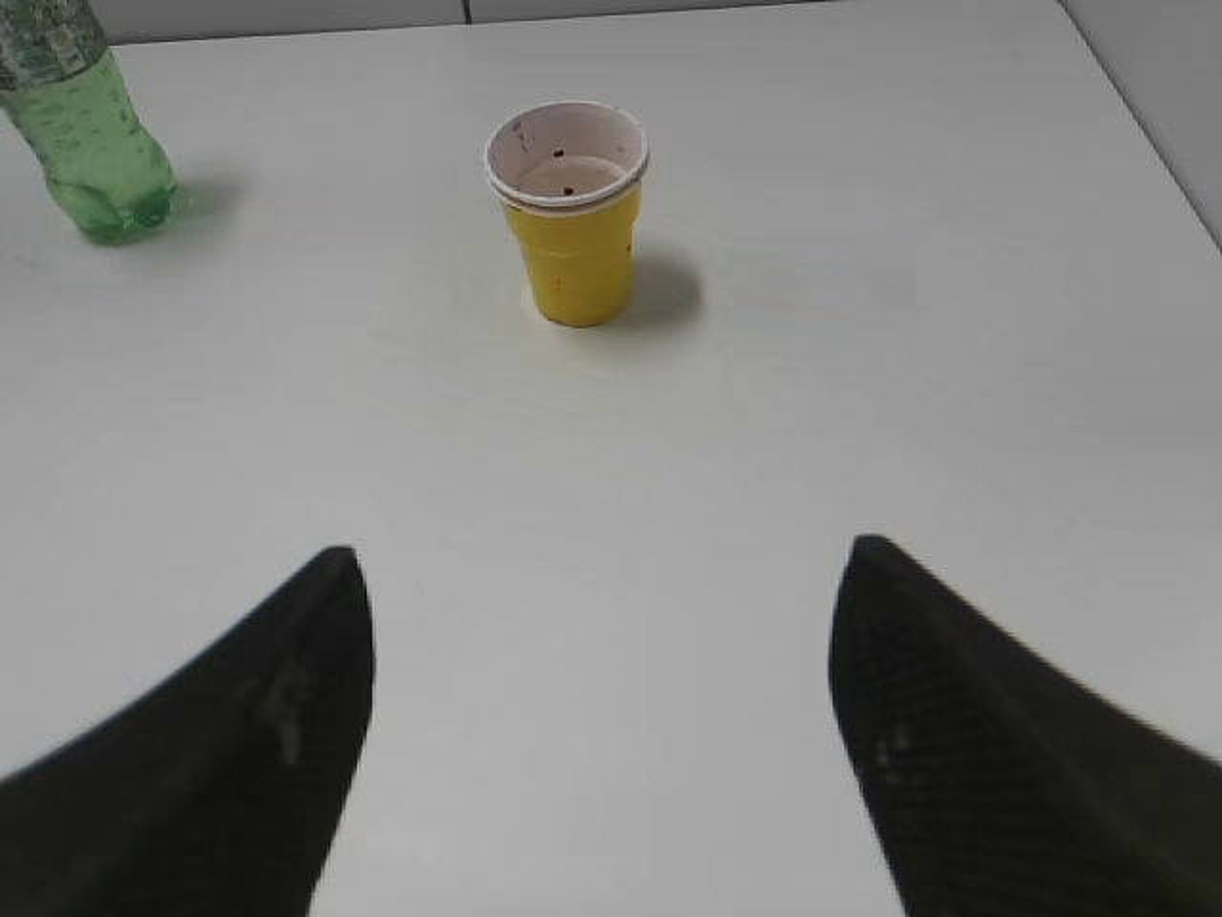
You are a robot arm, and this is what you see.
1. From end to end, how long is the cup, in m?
0.097
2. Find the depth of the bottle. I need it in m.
0.478
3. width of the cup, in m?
0.057
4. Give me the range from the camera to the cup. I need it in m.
0.437
